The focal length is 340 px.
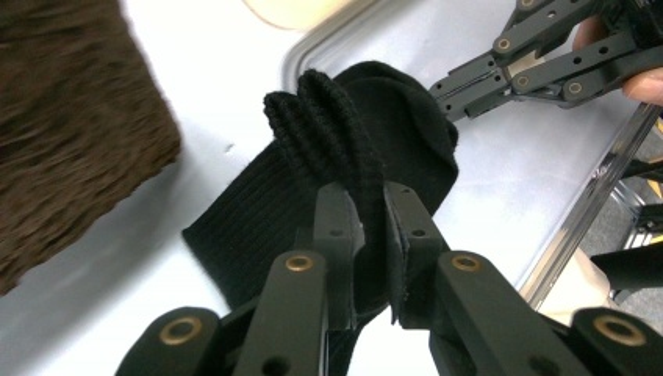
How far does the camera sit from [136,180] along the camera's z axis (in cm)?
14.0

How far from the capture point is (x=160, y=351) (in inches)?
1.89

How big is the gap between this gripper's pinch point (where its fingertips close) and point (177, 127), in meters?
0.081

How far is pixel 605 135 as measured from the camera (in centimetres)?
24.9

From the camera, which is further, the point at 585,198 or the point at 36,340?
the point at 585,198

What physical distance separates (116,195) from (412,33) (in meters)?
0.186

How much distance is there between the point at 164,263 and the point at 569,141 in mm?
265

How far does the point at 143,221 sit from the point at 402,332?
5.41 inches

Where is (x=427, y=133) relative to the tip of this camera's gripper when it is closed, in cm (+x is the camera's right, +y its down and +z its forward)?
(3.6, -3.3, 4.7)

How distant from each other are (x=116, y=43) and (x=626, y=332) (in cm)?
10.5

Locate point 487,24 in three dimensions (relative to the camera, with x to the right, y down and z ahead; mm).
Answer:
(107, -113, 233)

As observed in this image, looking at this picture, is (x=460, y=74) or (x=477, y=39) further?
(x=477, y=39)

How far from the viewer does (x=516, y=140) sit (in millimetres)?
223

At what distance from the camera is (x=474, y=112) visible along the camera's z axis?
0.598ft

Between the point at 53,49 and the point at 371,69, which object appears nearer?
the point at 53,49

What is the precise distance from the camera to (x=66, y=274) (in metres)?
0.138

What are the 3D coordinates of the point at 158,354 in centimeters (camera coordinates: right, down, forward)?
(-2.4, 2.3, 4.7)

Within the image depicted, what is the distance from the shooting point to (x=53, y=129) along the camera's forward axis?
0.260ft

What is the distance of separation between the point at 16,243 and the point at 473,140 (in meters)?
0.222

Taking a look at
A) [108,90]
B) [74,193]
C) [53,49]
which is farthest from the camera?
[74,193]

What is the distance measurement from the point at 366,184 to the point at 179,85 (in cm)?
12.0

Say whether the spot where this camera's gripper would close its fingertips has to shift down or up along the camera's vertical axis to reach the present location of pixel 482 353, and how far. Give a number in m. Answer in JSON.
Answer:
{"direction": "down", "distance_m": 0.016}

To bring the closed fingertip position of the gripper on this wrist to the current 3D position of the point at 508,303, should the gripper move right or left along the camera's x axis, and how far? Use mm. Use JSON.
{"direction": "right", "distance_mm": 20}

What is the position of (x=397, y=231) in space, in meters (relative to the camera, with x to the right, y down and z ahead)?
(0.015, 0.010, 0.078)

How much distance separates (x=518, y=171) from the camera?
8.59 inches

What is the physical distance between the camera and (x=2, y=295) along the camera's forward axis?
0.410 feet

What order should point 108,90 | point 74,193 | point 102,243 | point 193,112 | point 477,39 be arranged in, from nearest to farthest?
point 108,90 → point 74,193 → point 102,243 → point 193,112 → point 477,39
